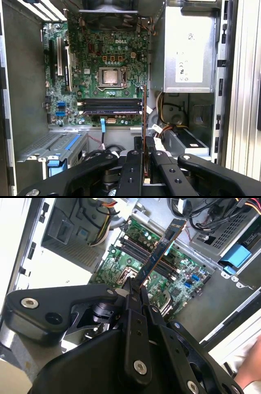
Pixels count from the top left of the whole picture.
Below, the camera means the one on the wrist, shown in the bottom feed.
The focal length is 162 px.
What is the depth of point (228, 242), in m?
0.246
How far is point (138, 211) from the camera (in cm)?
33.8
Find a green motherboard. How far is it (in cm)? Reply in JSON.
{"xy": [122, 267], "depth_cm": 39.2}
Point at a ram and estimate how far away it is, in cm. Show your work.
Pixel: (161, 251)
Edge pixels: (138, 281), (181, 219)
Size in pixels = √((181 − 138)² + (281 − 219)²) = 75 px
Real size ≈ 6.7 cm
Depth = focal length × real size / size in pixels = 162 × 6.7 / 75 = 14.5 cm
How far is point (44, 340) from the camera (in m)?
0.064
